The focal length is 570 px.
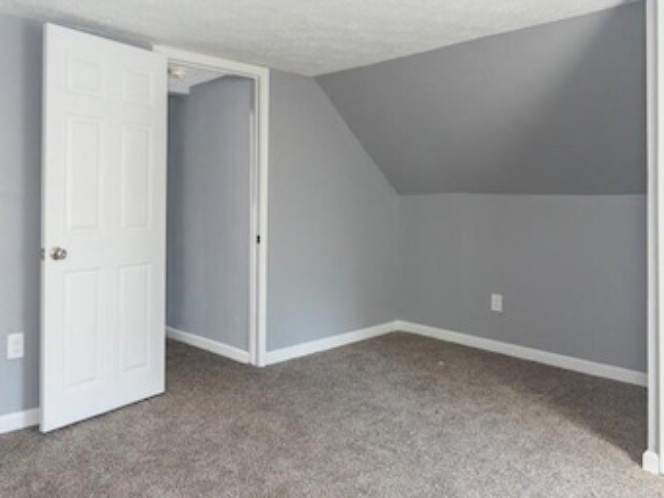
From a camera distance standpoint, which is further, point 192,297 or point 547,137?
point 192,297

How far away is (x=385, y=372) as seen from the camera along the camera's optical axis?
396 cm

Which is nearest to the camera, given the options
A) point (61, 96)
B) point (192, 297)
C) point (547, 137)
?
point (61, 96)

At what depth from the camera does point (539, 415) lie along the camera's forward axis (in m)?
3.30

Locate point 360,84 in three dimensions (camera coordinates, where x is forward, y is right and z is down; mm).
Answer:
(4042, 193, -1190)

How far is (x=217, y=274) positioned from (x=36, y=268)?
1572 millimetres

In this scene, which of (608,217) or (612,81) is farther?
(608,217)

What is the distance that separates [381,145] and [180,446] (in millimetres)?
2743

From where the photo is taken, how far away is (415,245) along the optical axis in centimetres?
499

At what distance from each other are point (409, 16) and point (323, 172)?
1.72 meters

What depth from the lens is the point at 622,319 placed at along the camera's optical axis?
3.96m

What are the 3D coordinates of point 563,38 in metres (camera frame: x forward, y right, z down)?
(3.02, 1.21, -1.12)

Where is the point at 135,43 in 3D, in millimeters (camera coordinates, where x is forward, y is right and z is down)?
(3153, -1158, -1205)

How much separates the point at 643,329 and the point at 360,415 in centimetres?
196

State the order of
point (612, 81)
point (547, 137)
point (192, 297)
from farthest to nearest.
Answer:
point (192, 297) → point (547, 137) → point (612, 81)

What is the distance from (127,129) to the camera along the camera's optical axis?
302 cm

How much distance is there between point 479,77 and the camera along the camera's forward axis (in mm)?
3507

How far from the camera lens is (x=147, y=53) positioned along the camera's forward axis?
306cm

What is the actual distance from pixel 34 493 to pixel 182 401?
3.61 feet

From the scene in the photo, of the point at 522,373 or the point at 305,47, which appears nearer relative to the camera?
the point at 305,47

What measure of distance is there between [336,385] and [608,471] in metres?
1.52

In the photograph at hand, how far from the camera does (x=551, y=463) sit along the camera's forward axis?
2.73 meters

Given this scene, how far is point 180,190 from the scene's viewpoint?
4.56 m
